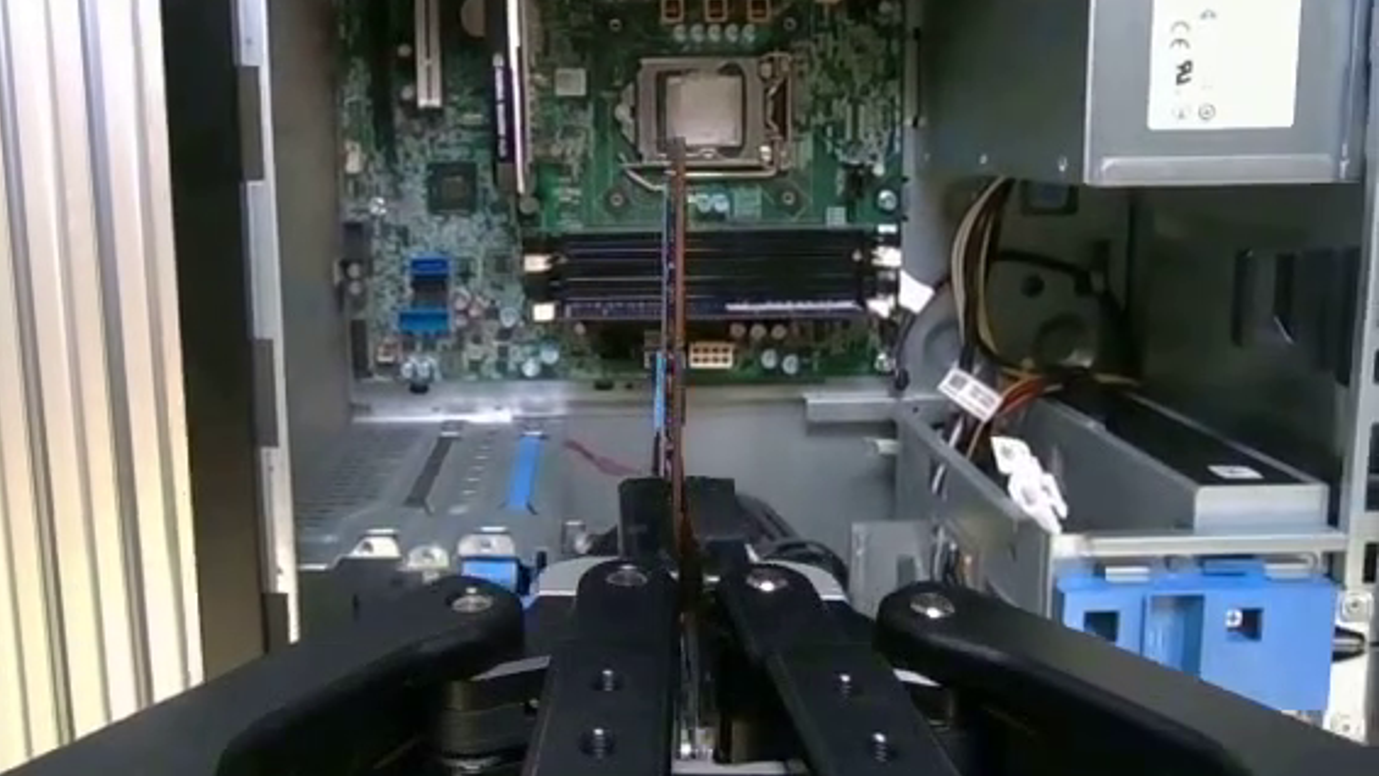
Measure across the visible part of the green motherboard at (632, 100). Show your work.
Actual size ≈ 24.3 cm
Endpoints: (340, 100), (901, 100)
Size in the image = 901 - 340 = 561 px
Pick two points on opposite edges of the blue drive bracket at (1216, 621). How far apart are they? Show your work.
Actual size ≈ 8.3 cm
Endpoints: (1058, 580), (1332, 651)
Size in the image = √((1332 - 1058)² + (651 - 580)²) = 283 px
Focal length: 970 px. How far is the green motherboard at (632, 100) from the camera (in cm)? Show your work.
Depth = focal length · actual size / size in the image = 970 · 24.3 / 561 = 42.0 cm
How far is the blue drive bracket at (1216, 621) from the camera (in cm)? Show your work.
Depth = focal length · actual size / size in the image = 970 · 8.3 / 283 = 28.4 cm
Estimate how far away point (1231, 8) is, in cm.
27.4
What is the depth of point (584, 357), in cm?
43.2
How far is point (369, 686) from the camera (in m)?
0.097
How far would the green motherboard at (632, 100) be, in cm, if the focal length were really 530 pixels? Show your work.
Depth = focal length · actual size / size in the image = 530 · 24.3 / 561 = 23.0 cm
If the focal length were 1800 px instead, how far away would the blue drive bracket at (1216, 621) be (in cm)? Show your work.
Depth = focal length · actual size / size in the image = 1800 · 8.3 / 283 = 52.8 cm
